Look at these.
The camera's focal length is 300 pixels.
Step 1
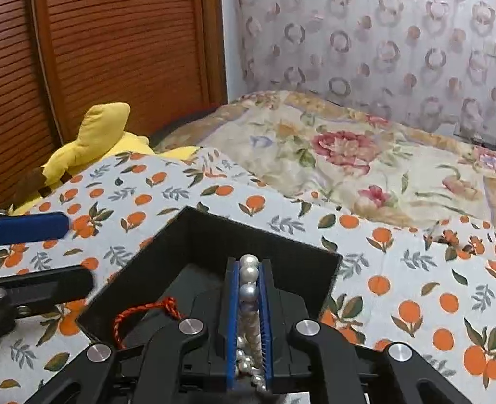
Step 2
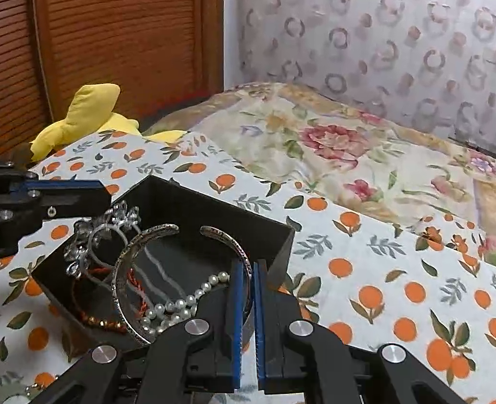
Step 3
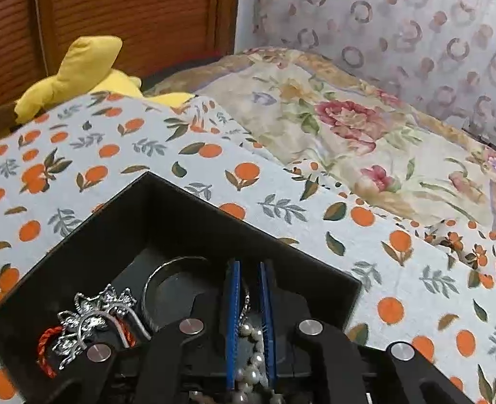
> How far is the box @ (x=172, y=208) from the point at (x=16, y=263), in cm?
13.6
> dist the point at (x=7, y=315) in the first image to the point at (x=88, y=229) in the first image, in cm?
22.7
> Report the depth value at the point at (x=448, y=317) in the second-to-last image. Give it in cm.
18.8
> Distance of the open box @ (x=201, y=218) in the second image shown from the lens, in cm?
22.6
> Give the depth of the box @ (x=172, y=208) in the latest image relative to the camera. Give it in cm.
15.9
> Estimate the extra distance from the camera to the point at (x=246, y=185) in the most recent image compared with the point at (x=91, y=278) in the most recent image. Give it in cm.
9.5
